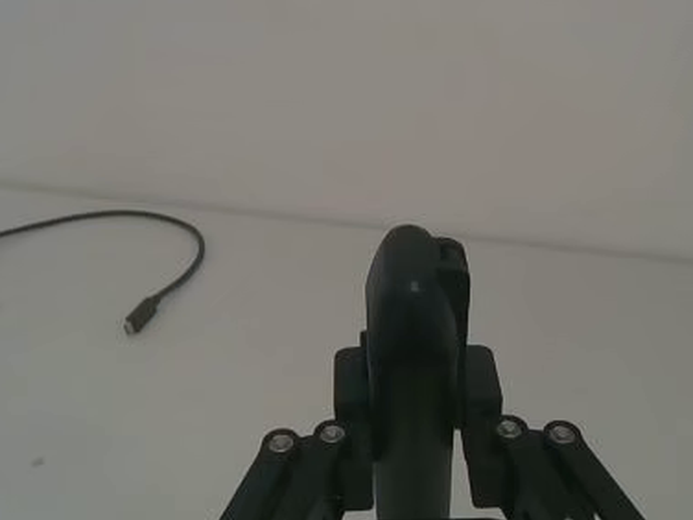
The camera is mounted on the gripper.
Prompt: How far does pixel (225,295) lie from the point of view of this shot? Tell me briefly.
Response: Looking through the camera, pixel (225,295) is about 53.2 centimeters away.

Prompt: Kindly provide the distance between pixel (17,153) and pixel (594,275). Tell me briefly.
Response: Straight-line distance, pixel (17,153) to pixel (594,275): 51.7 centimeters.

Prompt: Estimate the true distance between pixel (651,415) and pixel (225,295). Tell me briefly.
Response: Measured in 3D, the distance from pixel (651,415) to pixel (225,295) is 29.7 centimeters.

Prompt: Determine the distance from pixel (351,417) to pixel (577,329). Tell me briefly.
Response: Pixel (351,417) and pixel (577,329) are 37.8 centimeters apart.

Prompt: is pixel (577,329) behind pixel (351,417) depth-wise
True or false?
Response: True

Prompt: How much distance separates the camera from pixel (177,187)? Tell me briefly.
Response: Pixel (177,187) sits 65.3 centimeters from the camera.

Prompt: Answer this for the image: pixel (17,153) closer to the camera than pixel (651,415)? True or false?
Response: False

